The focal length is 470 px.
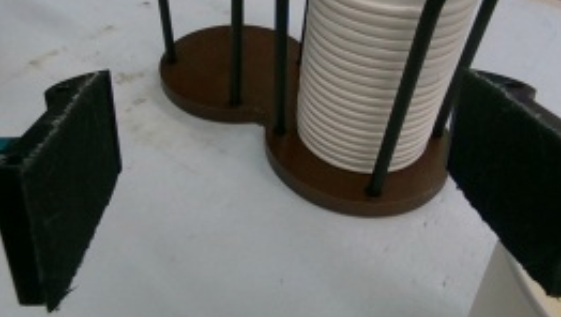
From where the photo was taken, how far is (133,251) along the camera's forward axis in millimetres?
220

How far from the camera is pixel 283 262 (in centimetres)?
22.1

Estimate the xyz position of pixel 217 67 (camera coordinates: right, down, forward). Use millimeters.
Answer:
(-44, -63, 316)

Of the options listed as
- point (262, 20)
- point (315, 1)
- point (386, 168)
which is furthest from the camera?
point (262, 20)

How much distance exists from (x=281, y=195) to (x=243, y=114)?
0.06 metres

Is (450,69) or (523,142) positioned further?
(450,69)

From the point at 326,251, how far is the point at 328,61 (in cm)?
9.0

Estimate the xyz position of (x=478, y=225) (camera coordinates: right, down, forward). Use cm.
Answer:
(9.9, 3.3, 24.4)

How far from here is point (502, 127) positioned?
0.293 ft

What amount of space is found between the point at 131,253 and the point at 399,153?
14.2 cm

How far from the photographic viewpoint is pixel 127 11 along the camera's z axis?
0.39 metres

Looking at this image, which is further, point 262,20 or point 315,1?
point 262,20

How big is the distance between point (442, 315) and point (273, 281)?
0.07 metres

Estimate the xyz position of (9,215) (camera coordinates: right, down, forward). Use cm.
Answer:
(-3.9, 0.8, 6.5)

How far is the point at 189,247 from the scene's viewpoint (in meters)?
0.22

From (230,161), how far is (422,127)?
0.10 metres

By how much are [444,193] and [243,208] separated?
109 mm

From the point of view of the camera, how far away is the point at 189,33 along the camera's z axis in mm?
368

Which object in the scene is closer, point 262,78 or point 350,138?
point 350,138

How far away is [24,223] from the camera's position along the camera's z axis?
2.57 inches

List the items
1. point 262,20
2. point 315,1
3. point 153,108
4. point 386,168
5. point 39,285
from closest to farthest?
point 39,285
point 315,1
point 386,168
point 153,108
point 262,20

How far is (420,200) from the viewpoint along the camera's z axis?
245 mm

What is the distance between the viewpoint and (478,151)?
97 millimetres
